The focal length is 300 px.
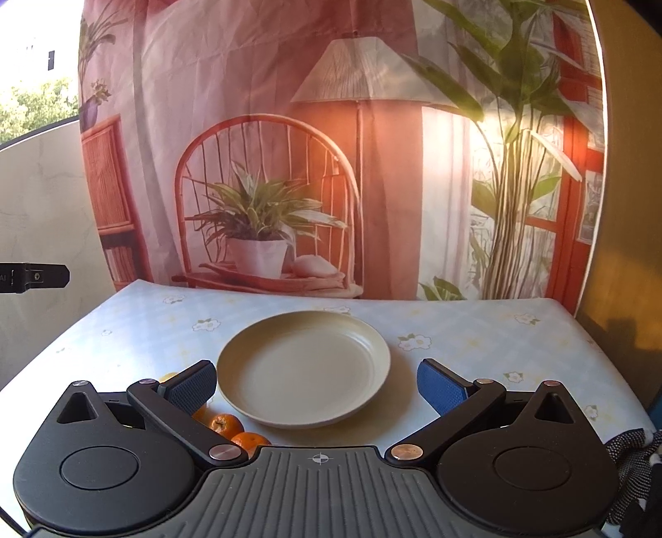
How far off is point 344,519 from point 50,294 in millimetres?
1211

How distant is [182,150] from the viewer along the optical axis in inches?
22.07

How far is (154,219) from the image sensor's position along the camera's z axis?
65.9 cm

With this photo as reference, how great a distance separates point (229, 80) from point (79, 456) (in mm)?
615

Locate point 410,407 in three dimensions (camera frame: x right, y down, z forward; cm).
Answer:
(9.6, 12.2, 29.3)

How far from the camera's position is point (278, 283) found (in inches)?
25.44

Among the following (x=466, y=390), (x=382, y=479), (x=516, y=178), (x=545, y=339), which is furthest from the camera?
(x=516, y=178)

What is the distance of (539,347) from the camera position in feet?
1.115

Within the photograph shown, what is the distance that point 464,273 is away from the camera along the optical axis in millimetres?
556

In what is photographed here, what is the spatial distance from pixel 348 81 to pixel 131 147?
0.505 metres

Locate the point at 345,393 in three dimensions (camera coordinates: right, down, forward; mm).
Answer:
(30, 110, 314)

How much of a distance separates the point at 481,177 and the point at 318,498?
1.837 ft

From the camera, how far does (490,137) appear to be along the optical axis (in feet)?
1.398

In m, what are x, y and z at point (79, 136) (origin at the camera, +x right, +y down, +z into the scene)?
(-0.780, -0.501, 0.699)

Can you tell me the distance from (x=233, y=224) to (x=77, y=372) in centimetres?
41.7

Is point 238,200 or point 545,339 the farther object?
point 238,200

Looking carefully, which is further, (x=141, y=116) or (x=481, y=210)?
(x=141, y=116)

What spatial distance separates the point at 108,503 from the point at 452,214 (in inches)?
22.83

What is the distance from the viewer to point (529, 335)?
0.366 metres

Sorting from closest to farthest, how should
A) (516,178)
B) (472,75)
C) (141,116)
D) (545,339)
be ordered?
(545,339), (472,75), (516,178), (141,116)

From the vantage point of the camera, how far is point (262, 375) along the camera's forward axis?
1.152ft

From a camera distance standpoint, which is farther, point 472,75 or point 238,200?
point 238,200

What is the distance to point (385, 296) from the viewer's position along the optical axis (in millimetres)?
622
